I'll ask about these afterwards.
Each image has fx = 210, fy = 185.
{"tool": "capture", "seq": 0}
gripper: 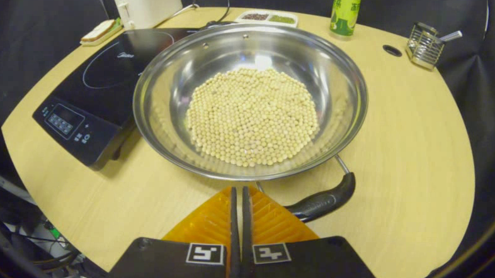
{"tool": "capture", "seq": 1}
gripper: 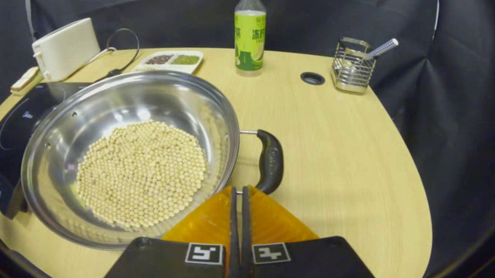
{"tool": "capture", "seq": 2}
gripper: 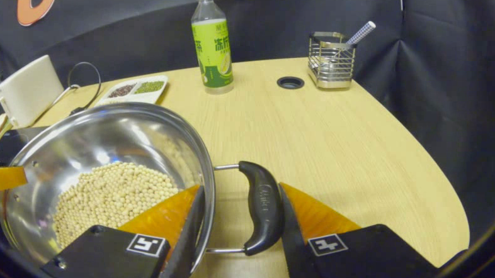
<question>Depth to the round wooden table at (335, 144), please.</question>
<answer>Close to 0.251 meters.</answer>
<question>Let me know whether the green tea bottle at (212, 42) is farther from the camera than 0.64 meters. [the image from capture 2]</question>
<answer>no</answer>
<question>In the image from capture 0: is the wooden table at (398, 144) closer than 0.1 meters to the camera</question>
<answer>no</answer>
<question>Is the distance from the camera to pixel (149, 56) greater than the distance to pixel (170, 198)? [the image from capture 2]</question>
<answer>yes</answer>
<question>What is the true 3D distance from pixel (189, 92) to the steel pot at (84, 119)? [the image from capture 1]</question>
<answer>The distance is about 0.176 meters.</answer>
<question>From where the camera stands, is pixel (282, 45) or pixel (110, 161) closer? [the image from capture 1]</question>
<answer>That would be pixel (110, 161).</answer>
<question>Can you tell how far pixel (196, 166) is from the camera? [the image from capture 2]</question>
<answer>Around 0.173 meters.</answer>
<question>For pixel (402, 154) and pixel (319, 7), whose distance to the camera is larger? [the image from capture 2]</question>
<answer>I'd go with pixel (319, 7).</answer>
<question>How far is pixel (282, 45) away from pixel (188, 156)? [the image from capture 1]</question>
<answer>Approximately 0.567 meters.</answer>
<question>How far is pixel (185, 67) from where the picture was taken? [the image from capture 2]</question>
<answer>Looks like 0.601 meters.</answer>
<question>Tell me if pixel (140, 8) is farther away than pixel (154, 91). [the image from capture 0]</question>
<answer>yes</answer>
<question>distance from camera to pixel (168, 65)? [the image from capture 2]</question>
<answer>I'd say 0.588 meters.</answer>
